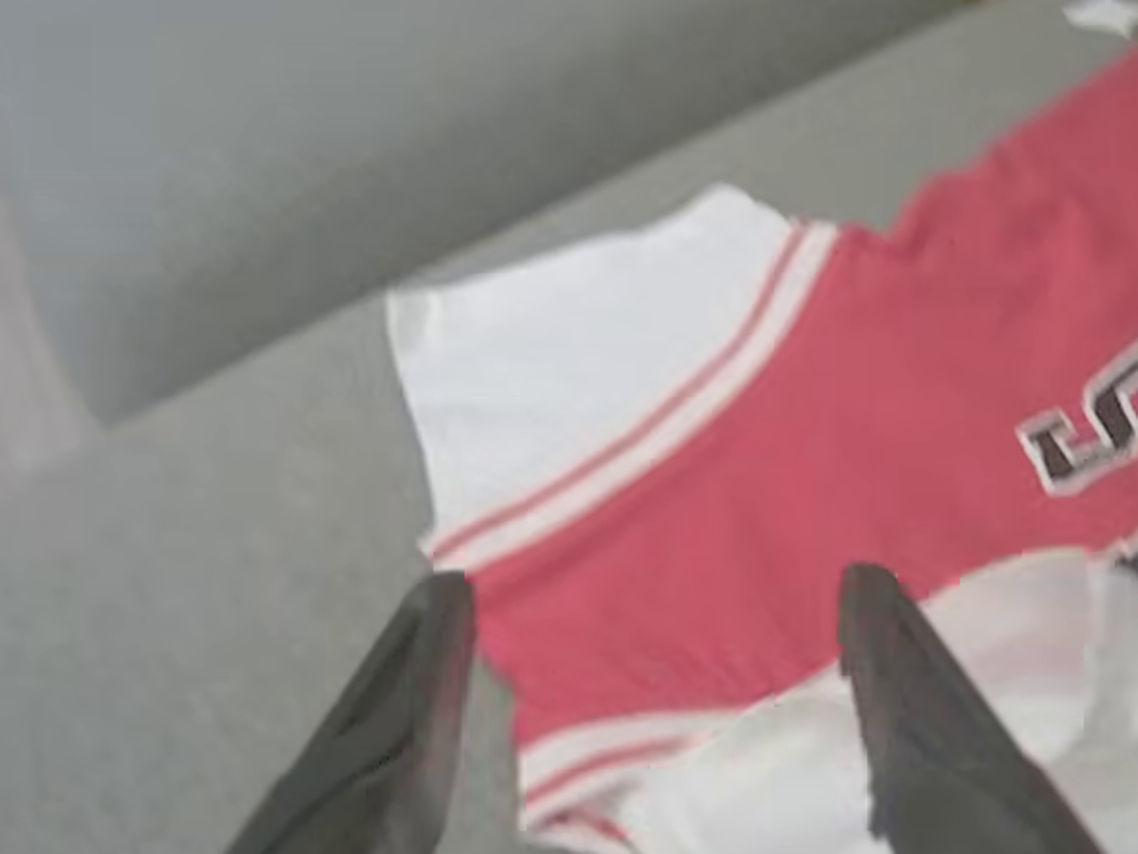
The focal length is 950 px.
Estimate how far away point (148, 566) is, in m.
0.270
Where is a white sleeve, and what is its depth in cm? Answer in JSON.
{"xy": [550, 345], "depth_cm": 29.9}
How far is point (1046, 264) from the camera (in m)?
0.279
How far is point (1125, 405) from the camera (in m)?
0.246
